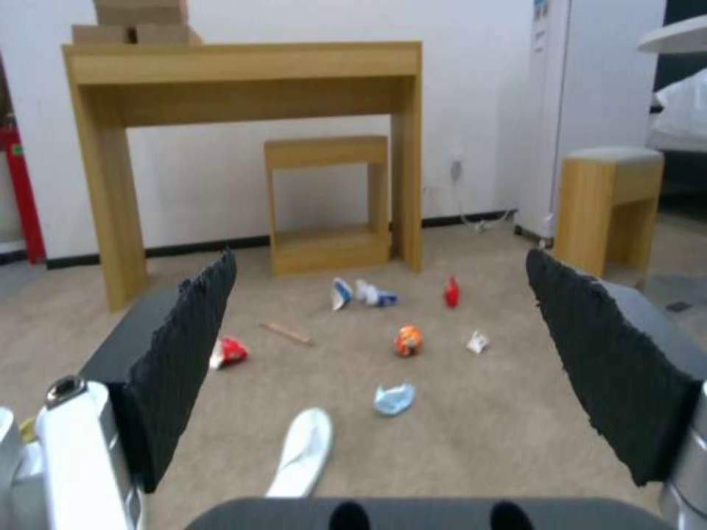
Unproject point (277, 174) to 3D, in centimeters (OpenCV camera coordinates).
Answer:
(-46.1, -40.3, 210.6)

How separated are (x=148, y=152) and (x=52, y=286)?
0.689 m

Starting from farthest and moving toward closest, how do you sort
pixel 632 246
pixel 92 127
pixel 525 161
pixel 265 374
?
1. pixel 525 161
2. pixel 632 246
3. pixel 92 127
4. pixel 265 374

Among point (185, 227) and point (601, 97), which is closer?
point (601, 97)

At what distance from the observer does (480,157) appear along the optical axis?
7.691 feet

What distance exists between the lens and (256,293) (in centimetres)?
157.1

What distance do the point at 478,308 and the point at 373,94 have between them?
0.995 meters

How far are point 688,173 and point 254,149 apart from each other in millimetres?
3238

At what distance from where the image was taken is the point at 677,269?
1.660m

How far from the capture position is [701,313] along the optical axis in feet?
4.186

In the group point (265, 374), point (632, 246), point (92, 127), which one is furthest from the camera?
point (632, 246)

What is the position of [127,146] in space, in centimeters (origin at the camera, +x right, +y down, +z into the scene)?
(-109.0, -42.5, 168.1)

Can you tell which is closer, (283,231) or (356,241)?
(356,241)

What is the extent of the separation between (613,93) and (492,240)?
0.801 meters

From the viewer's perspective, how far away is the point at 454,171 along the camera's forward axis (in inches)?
91.72

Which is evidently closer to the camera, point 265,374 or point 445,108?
point 265,374

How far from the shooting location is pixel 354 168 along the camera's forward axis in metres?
2.185

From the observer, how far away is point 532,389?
3.204 ft

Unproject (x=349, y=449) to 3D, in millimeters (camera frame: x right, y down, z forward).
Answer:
(-13, 322, 821)

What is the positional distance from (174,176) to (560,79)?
81.82 inches

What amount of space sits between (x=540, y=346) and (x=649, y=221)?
0.904m

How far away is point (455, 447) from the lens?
2.675ft

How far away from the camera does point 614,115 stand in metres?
1.799
